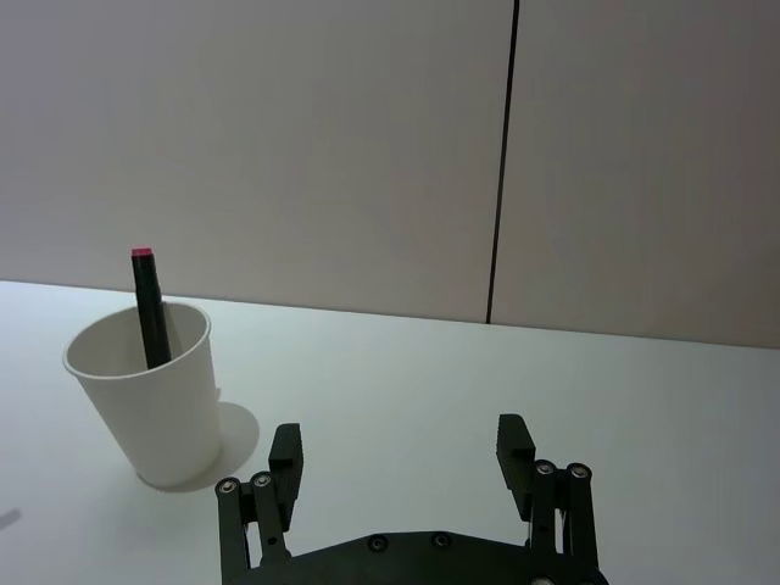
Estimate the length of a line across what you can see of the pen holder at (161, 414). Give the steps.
Real size: about 12.9 cm
Edges: (117, 313), (215, 458)
Size in pixels = sqrt((215 - 117)^2 + (458 - 313)^2) = 175 px
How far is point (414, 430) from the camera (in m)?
0.394
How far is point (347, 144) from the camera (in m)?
0.454
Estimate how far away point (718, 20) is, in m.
0.340
